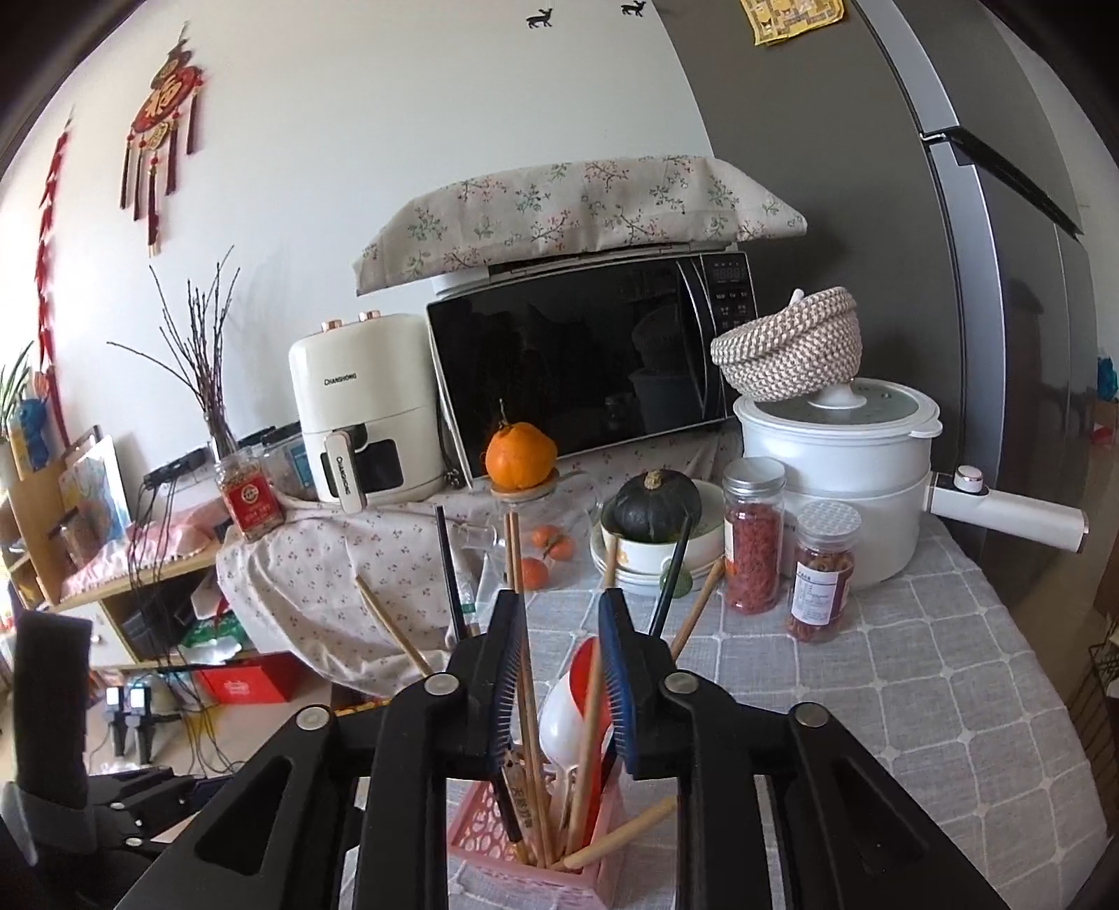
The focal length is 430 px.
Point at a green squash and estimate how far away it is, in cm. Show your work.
Pixel: (650, 507)
Edge pixels: (610, 511), (700, 501)
Size in pixels = √((700 - 610)² + (511 - 501)²) = 91 px
Real size ≈ 9.9 cm
Depth = focal length · real size / size in pixels = 430 · 9.9 / 91 = 46.8 cm
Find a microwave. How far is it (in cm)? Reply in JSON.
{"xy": [592, 348], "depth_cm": 53.0}
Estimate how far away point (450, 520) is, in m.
0.596
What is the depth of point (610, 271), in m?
0.491
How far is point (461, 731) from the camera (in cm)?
6.9
